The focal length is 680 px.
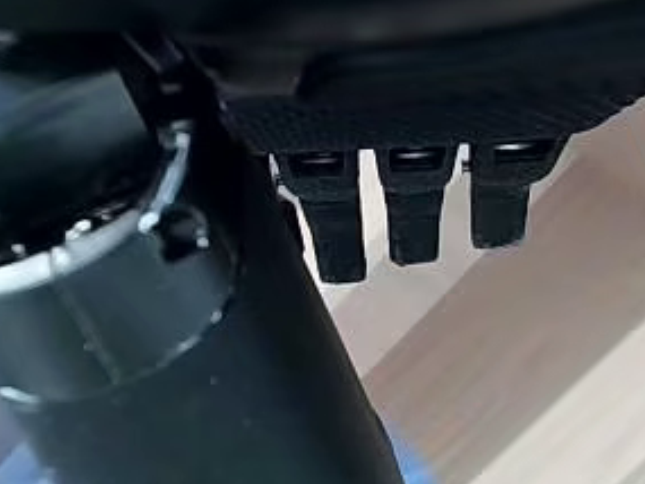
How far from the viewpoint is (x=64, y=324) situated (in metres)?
0.060

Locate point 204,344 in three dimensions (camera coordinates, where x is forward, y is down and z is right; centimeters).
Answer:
(6.4, 1.0, -1.1)

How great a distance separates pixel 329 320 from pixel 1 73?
0.133 feet

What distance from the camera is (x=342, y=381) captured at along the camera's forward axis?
3.08 inches

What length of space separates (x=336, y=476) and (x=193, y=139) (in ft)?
0.129

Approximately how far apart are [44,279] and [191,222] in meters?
0.013

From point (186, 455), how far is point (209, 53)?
0.038 meters

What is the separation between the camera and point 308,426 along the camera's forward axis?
0.072 m

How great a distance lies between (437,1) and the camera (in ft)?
0.165

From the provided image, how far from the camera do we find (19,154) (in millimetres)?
60

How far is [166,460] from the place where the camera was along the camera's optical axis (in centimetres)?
6.7

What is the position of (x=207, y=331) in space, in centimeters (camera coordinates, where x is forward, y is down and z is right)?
(6.3, 0.8, -1.1)

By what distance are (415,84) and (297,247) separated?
0.073 ft

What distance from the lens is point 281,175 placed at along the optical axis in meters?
0.108

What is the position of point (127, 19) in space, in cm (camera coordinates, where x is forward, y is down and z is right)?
(5.3, -1.6, -1.4)

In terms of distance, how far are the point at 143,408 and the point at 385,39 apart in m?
0.039

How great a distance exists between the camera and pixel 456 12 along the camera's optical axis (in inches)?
2.02

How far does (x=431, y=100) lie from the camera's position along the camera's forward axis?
0.064 meters
